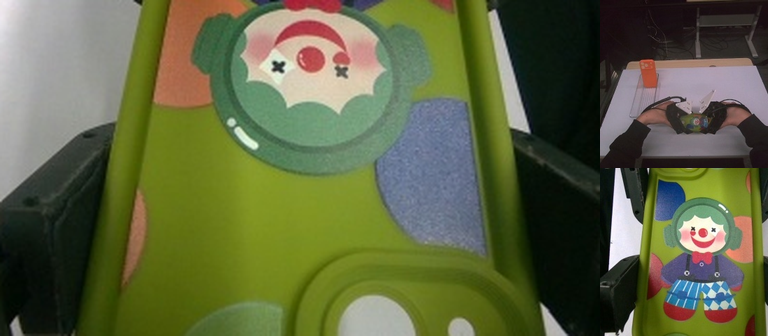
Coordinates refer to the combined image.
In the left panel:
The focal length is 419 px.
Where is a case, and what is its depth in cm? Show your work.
Position in the image: (308, 175)
Edge pixels: (119, 117), (505, 117)
Size in pixels = 505 - 119 = 386 px
Actual size: about 6.9 cm
Distance = focal length * actual size / size in pixels = 419 * 6.9 / 386 = 7.5 cm
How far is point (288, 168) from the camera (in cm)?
7.2
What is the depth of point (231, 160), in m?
0.073
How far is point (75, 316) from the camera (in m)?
0.065
